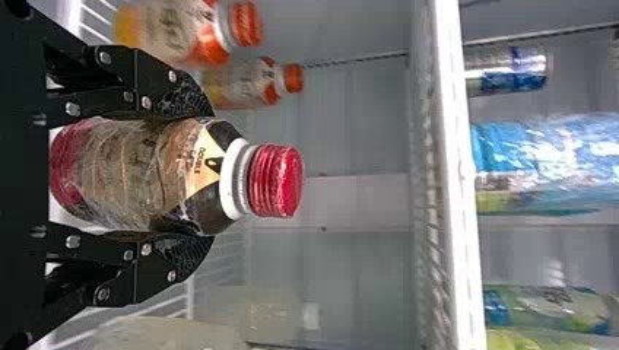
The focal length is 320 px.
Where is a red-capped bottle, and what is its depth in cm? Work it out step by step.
Position in the image: (146, 177)
Edges: (176, 121), (176, 225)
Apparent span = 225 - 121 = 104 px
Physical span: about 5.1 cm
Distance from the camera = focal length * physical span / apparent span = 320 * 5.1 / 104 = 15.7 cm
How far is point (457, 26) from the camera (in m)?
0.176
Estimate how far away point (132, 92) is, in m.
0.126
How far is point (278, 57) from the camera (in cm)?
51.4
